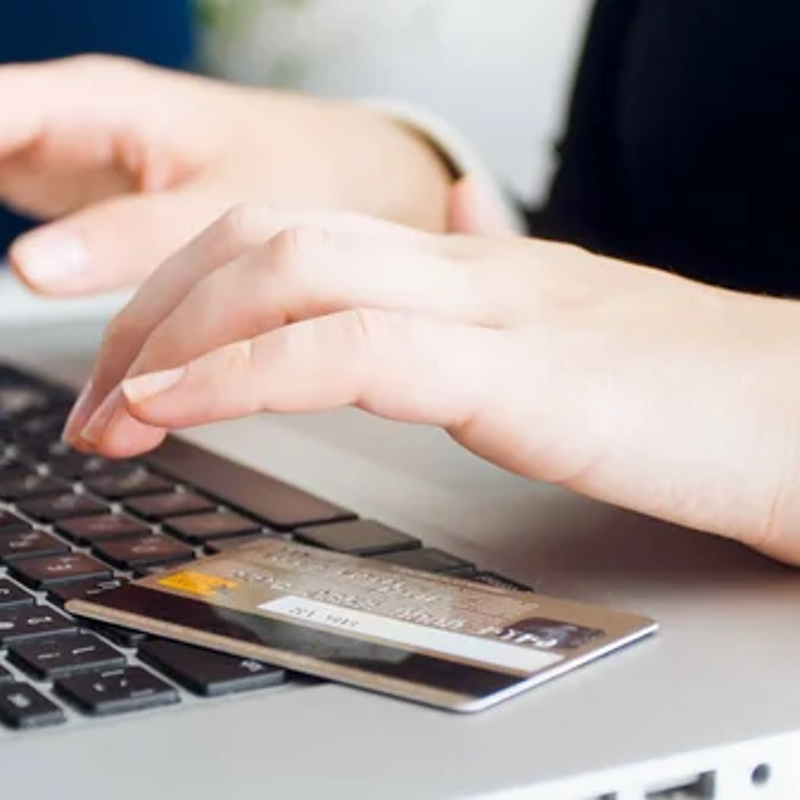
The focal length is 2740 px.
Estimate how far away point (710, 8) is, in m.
0.71
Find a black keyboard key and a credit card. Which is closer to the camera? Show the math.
Black keyboard key: at (243, 487), depth ≈ 54.4 cm
Credit card: at (366, 625), depth ≈ 44.7 cm
Compare the depths: 44.7 < 54.4
Closer: credit card
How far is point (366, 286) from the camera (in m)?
0.49
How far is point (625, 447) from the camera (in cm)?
48.1
